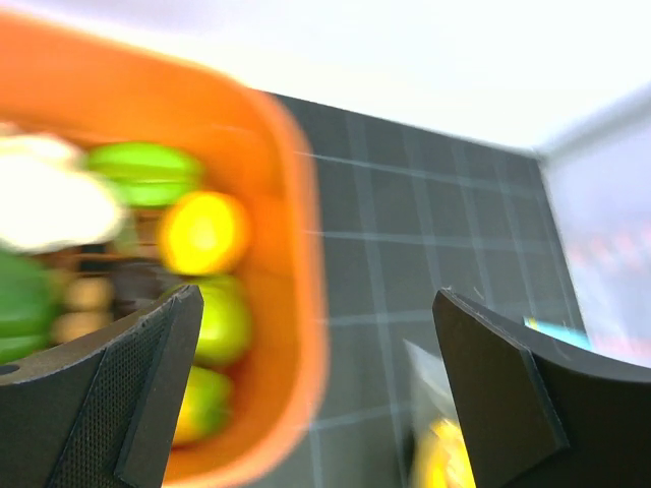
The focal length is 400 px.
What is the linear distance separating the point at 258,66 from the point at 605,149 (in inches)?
25.76

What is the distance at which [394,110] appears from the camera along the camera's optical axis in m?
0.62

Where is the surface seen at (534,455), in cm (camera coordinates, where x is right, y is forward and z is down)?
(4.2, 8.0, 4.3)

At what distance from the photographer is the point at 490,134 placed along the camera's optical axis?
2.388 ft

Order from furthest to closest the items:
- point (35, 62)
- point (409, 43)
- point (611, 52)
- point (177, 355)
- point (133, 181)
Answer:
point (611, 52) > point (409, 43) > point (133, 181) > point (35, 62) > point (177, 355)

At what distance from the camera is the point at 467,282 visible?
59.6 centimetres

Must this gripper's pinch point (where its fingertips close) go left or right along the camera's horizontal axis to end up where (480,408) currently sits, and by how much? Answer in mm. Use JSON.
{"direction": "right", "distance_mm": 45}

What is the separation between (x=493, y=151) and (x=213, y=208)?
0.57 m

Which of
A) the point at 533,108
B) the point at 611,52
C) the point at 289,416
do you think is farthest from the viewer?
the point at 533,108

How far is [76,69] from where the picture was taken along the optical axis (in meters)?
0.28

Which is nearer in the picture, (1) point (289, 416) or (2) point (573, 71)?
(1) point (289, 416)

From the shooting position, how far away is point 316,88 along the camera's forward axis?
0.55 meters

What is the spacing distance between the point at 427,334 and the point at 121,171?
40.8 centimetres

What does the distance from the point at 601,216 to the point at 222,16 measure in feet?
2.38

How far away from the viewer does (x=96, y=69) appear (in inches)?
10.92

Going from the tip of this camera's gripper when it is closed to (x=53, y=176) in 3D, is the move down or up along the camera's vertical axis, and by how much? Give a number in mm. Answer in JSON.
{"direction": "up", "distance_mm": 65}

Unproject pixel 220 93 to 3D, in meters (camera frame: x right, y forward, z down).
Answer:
(-0.081, 0.303, -0.117)

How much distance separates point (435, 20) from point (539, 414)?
496 millimetres

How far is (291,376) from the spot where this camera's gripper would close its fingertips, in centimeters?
13.7

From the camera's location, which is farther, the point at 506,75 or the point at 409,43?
the point at 506,75

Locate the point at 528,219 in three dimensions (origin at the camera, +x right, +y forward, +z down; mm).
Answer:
(367, 722, -49)

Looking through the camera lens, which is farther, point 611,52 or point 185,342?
point 611,52

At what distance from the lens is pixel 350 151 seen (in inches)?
21.95

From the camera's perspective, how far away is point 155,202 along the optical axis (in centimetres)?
34.7

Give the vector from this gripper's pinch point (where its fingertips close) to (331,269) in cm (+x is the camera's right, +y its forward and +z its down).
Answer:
(0.9, 33.7, 1.1)

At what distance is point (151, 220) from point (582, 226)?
0.77 metres

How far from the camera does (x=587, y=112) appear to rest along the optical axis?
28.06 inches
